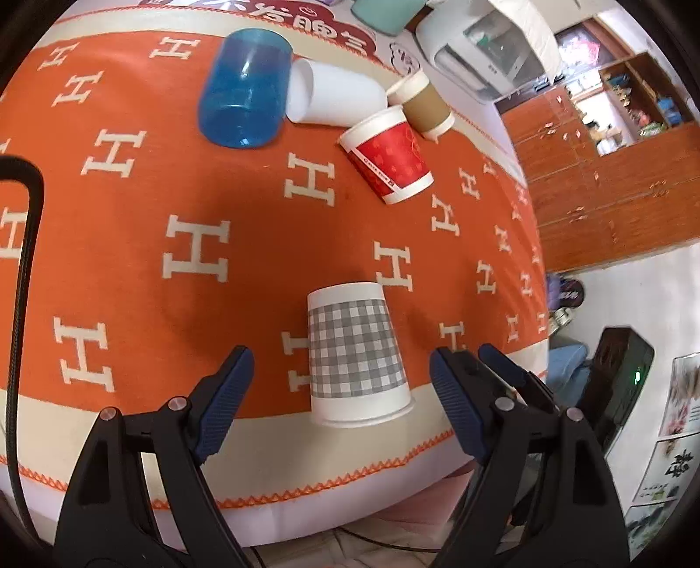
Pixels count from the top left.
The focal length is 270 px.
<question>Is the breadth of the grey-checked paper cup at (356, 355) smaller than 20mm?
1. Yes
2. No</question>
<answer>2</answer>
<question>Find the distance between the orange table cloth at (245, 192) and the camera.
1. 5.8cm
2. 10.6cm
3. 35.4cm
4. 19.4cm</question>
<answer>4</answer>
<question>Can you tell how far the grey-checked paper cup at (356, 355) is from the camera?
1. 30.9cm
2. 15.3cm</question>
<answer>2</answer>
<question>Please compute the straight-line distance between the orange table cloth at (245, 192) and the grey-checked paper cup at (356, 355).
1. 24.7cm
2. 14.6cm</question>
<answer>2</answer>
